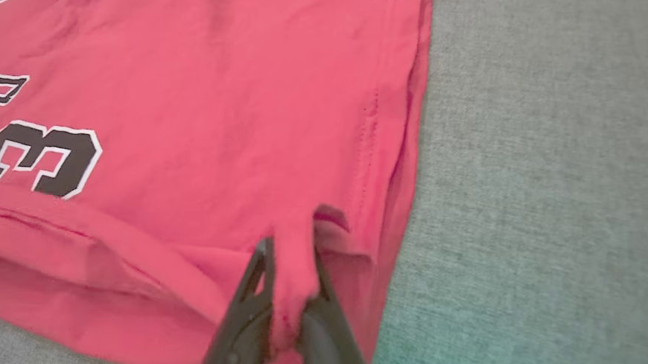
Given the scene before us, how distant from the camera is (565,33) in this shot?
176mm

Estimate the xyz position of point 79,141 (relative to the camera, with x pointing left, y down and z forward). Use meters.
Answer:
(0.121, -0.021, 0.172)

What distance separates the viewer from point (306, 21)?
0.646ft

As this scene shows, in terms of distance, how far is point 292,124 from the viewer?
16.3cm

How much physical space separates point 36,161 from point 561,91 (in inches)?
9.42

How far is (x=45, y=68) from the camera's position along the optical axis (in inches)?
8.04

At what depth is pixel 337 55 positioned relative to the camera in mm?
182

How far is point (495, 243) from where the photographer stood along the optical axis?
13.2 centimetres

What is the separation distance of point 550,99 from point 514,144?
27 mm

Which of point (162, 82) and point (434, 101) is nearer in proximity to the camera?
point (434, 101)

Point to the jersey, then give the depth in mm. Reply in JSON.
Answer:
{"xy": [220, 54], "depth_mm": 191}

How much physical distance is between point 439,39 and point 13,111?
229mm

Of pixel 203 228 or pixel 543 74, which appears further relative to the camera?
pixel 543 74

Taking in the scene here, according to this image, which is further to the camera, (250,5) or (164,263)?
(250,5)

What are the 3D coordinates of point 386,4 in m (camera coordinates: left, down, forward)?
(-0.030, -0.087, 0.194)

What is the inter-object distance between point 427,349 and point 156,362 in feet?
0.314

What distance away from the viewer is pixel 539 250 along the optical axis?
5.10 inches

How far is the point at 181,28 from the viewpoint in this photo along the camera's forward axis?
20.0cm
